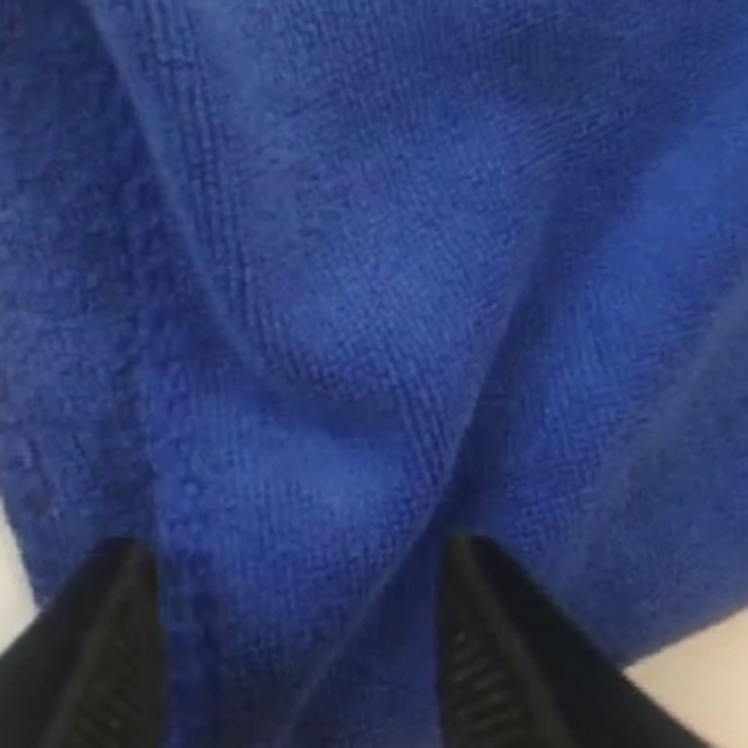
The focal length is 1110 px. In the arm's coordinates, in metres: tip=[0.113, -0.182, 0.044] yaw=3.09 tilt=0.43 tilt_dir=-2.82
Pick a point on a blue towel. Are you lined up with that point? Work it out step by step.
Blue towel: pixel (374, 193)
Spot straight below the gripper: (242, 559)
Offset right in the image ≈ 0.020 m
Offset up in the image ≈ 0.043 m
Image right, in the arm's axes = (cos(yaw), sin(yaw)) = (cos(3.09), sin(3.09)) = (-0.999, 0.052)
Image up, in the arm's axes = (-sin(yaw), cos(yaw)) = (-0.052, -0.999)
Move = offset right × image right + offset up × image up = 0.020 × (-0.999, 0.052) + 0.043 × (-0.052, -0.999) = (-0.022, -0.042) m
New position = tip + move = (0.113, -0.182) + (-0.022, -0.042) = (0.091, -0.224) m
Length of the move = √((-0.022)² + (-0.042)²) = 0.047 m
Lined up (within 0.02 m)? 0.047 ≥ 0.02, so no
